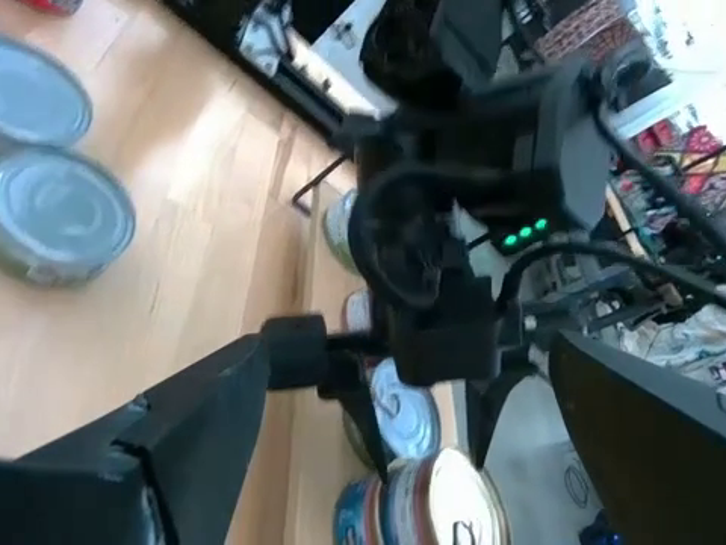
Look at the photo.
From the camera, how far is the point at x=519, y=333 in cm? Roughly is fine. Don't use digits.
twenty-six centimetres
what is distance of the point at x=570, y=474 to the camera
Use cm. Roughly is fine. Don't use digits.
two hundred sixty-six centimetres
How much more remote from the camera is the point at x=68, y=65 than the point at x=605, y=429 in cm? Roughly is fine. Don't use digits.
thirty-one centimetres
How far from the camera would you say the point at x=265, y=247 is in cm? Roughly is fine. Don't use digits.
forty-seven centimetres
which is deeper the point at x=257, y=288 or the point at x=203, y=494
the point at x=257, y=288
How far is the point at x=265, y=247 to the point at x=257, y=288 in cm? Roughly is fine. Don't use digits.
five centimetres
